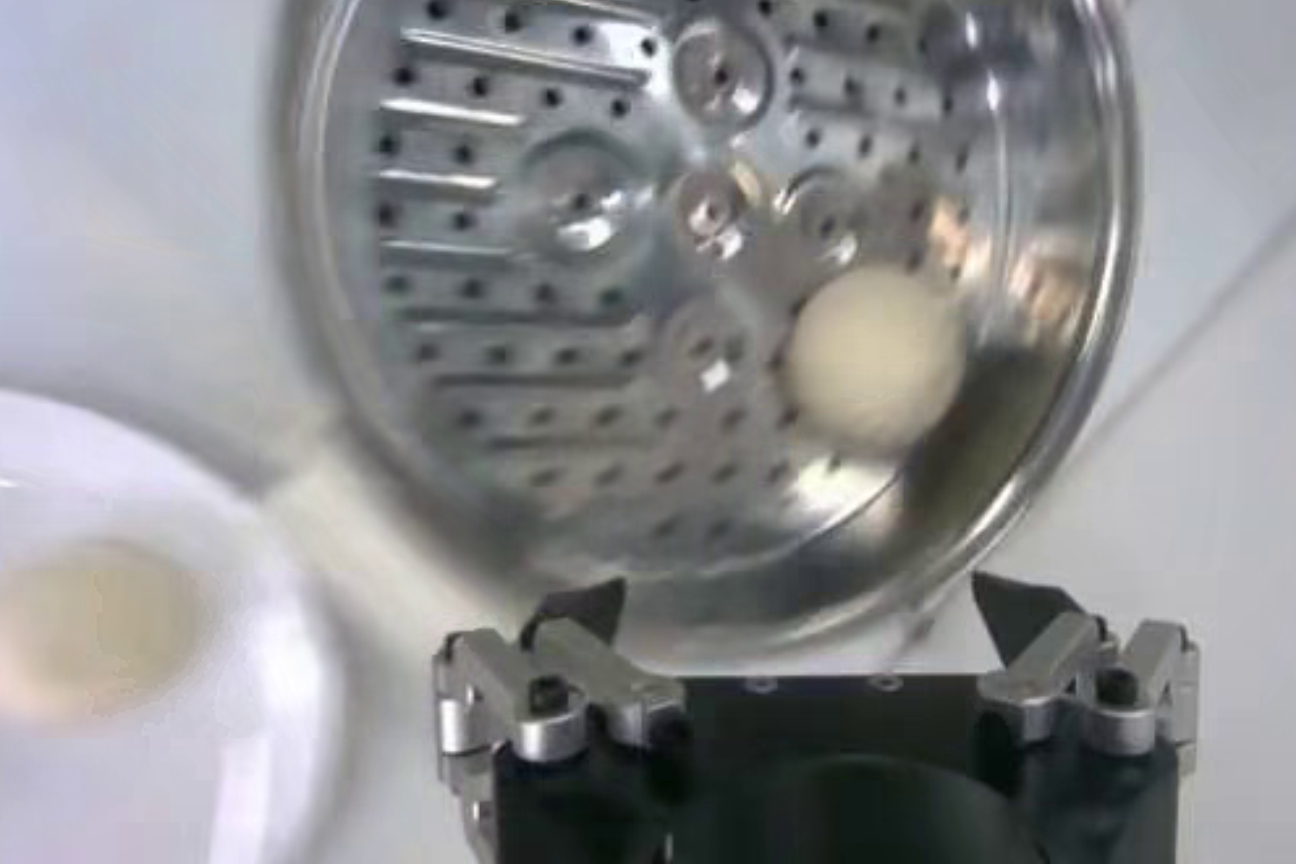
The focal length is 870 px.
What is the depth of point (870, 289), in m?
0.34
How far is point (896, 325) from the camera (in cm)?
33.5
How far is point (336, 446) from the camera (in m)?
0.25
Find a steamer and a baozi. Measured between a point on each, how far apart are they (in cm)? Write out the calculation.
Steamer: pixel (577, 192), depth ≈ 31.4 cm
Baozi: pixel (875, 352), depth ≈ 33.3 cm
Difference in the image plane ≈ 12.5 cm
Depth difference = 33.3 - 31.4 = 1.9 cm
Total distance = √(difference in the image plane² + depth difference²) = √(12.5² + 1.9²) = 12.6 cm
